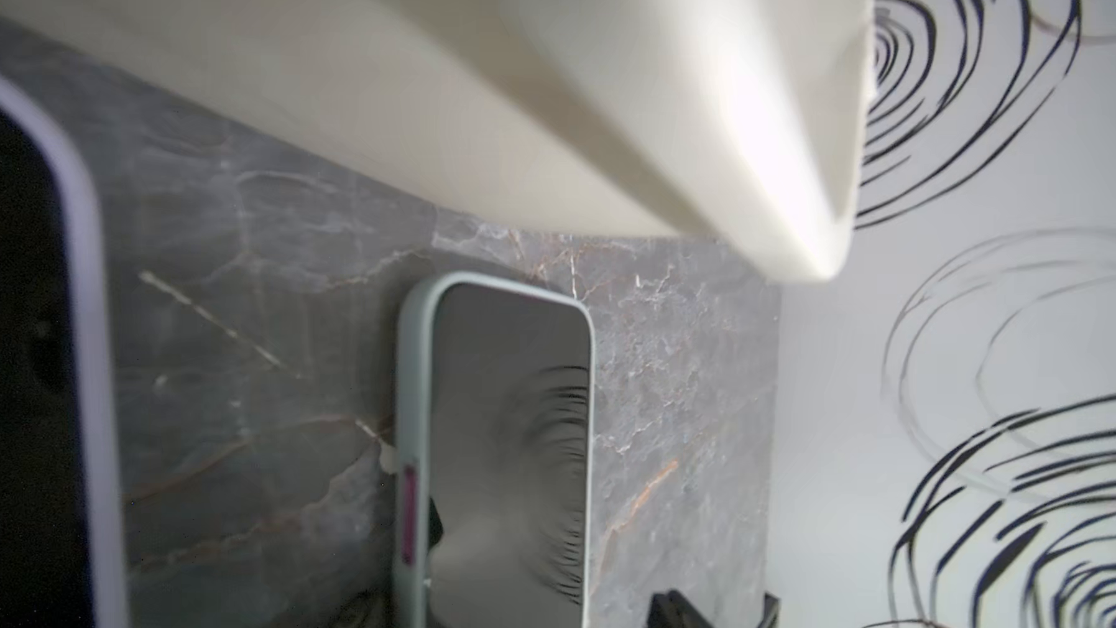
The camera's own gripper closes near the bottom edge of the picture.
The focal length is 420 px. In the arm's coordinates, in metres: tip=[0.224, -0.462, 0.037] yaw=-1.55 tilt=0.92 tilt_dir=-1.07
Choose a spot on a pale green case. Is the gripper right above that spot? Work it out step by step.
Pale green case: at (503, 479)
Going straight down, the gripper lands at: (466, 581)
Gap right in the image ~ 0.014 m
Gap up in the image ~ 0.021 m
Image right, in the arm's axes = (cos(yaw), sin(yaw)) = (cos(-1.55), sin(-1.55)) = (0.021, -1.000)
Image up, in the arm's axes = (-sin(yaw), cos(yaw)) = (1.000, 0.021)
Move = gap right * image right + gap up * image up = 0.014 * (0.021, -1.000) + 0.021 * (1.000, 0.021) = (0.021, -0.014) m
Goal = tip + move = (0.224, -0.462) + (0.021, -0.014) = (0.245, -0.476) m
Length of the move = sqrt(0.021**2 + (-0.014)**2) = 0.025 m
Lined up (within 0.02 m)? 0.025 >= 0.02, so no
